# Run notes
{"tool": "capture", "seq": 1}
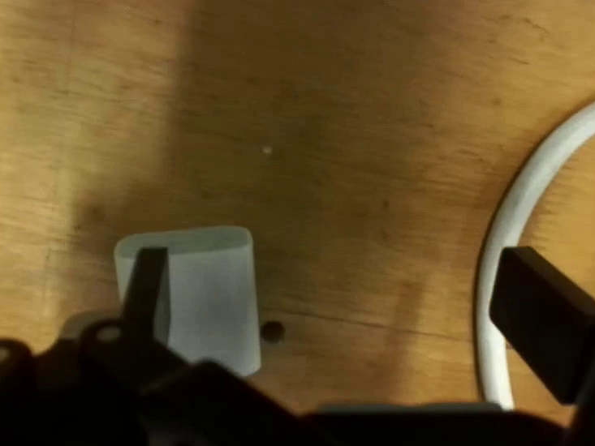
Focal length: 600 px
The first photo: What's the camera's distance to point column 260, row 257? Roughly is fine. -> 0.20 m
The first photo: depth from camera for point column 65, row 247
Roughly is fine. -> 0.19 m
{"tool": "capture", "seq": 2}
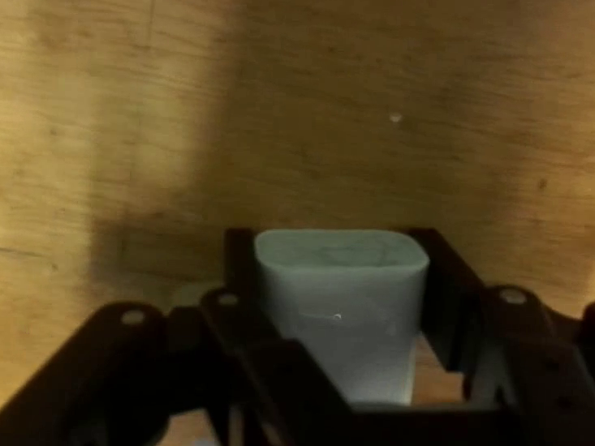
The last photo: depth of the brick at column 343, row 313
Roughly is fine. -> 0.15 m
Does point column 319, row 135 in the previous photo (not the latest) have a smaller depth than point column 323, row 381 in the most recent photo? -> No
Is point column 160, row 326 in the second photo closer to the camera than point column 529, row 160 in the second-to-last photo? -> Yes
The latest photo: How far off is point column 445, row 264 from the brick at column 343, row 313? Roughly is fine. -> 0.03 m
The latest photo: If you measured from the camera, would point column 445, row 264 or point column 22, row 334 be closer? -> Point column 445, row 264
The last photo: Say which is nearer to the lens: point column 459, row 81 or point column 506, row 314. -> Point column 506, row 314
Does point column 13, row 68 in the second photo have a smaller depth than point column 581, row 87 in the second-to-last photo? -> Yes
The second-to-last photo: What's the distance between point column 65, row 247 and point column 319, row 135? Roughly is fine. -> 0.09 m
